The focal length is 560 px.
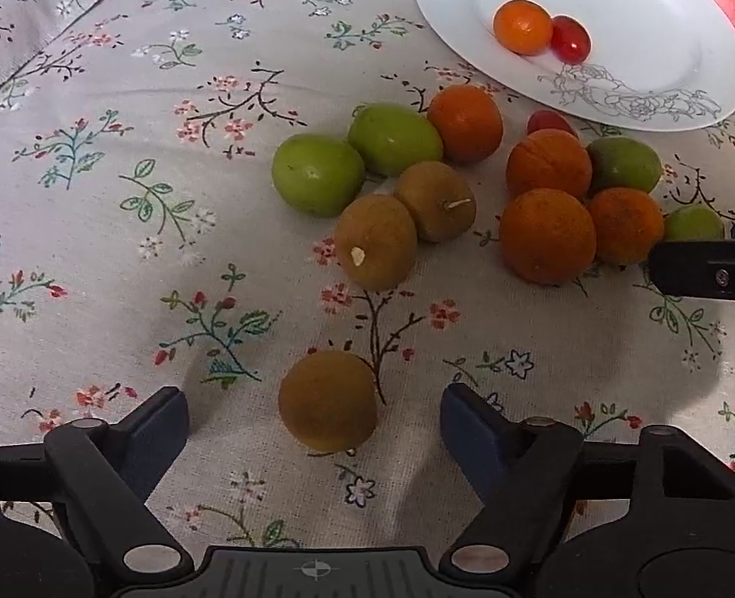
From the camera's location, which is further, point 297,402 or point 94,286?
point 94,286

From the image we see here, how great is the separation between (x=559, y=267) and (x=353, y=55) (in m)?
0.15

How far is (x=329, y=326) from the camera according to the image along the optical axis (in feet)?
0.61

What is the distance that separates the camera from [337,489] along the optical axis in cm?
16.0

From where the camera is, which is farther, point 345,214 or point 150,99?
point 150,99

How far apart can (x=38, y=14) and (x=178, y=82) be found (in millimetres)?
119

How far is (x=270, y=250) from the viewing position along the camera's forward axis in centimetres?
19.9

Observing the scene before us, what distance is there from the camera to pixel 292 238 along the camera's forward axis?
20.2cm

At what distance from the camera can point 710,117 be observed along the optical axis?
23.4 centimetres

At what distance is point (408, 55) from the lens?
0.850 feet

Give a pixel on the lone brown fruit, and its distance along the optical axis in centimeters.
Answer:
(329,401), 15.0 centimeters

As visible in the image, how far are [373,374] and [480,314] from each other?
0.141 ft

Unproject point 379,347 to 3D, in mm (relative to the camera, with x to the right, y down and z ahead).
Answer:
(4, 16, 184)

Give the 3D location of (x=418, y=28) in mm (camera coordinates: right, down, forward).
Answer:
(29, -144, 275)

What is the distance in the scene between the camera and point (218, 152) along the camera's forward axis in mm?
220

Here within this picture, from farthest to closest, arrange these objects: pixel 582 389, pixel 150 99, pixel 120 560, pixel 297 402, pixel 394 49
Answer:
pixel 394 49 > pixel 150 99 > pixel 582 389 > pixel 297 402 > pixel 120 560

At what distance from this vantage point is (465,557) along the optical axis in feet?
0.21

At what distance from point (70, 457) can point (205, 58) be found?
22.2 centimetres
